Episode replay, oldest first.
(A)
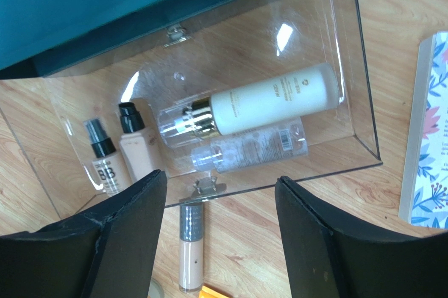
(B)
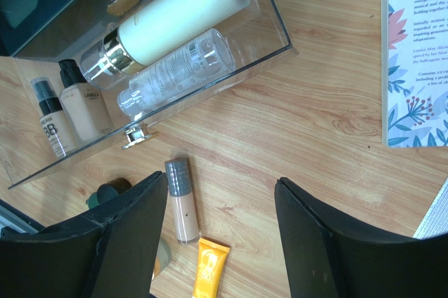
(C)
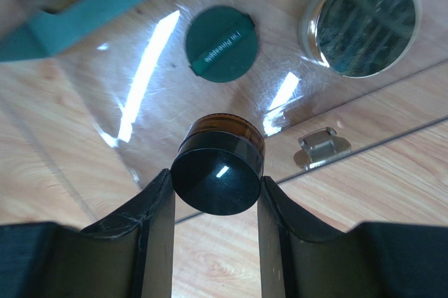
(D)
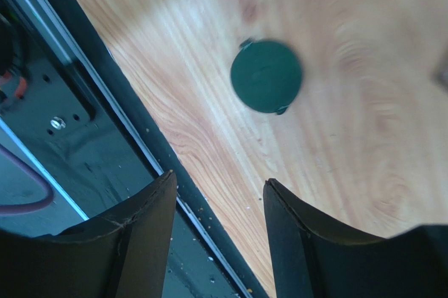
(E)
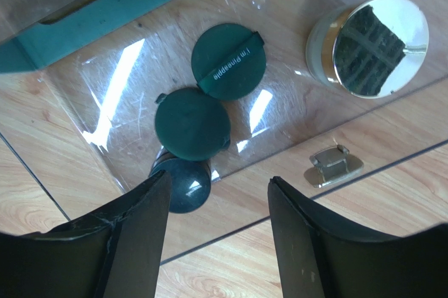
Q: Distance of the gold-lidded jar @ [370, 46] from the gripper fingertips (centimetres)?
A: 11.2 cm
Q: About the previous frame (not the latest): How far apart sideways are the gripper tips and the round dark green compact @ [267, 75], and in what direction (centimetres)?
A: 3.4 cm to the right
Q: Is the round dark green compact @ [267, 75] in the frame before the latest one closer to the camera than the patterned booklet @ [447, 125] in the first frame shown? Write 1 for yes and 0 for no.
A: 1
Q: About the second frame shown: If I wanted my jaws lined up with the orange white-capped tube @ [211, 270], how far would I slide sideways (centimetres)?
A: 1.2 cm to the left
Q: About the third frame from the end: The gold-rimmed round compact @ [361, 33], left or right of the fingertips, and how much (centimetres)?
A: 7.8 cm to the right
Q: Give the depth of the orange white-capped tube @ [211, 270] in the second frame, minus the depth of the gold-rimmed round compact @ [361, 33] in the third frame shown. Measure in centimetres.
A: 23.0 cm
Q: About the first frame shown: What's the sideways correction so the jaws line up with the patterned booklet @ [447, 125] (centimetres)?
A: 22.8 cm to the right
